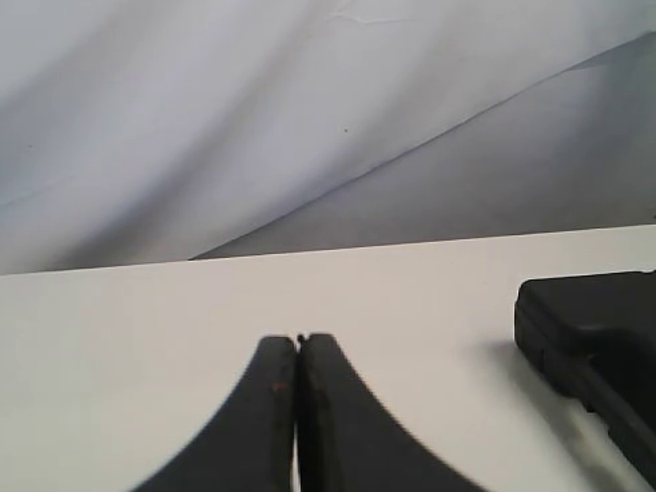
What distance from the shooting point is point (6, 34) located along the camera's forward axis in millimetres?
770

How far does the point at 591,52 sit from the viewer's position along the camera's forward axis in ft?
3.12

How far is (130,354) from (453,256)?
34.3cm

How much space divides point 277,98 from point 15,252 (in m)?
0.41

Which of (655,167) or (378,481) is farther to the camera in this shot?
(655,167)

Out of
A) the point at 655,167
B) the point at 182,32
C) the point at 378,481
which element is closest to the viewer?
the point at 378,481

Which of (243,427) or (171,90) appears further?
(171,90)

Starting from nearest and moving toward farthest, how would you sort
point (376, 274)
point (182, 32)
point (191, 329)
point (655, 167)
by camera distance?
point (191, 329), point (376, 274), point (182, 32), point (655, 167)

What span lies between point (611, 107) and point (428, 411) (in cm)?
70.9

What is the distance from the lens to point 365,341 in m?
0.54

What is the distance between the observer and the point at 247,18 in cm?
83.6

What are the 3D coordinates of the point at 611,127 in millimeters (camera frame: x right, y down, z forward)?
(420, -176, 1009)

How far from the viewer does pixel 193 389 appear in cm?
48.9

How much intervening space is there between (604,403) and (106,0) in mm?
695

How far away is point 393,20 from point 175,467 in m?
0.88

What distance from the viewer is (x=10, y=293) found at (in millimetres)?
637

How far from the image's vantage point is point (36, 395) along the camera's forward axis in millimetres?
486

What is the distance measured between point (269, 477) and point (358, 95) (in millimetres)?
872

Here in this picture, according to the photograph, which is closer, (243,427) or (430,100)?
(243,427)

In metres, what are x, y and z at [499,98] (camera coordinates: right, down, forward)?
(0.244, -0.212, 0.957)

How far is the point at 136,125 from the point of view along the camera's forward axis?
2.796 ft

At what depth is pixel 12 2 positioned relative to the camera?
759 millimetres

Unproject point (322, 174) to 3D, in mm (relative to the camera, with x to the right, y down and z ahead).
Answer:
(-8, -103, 947)
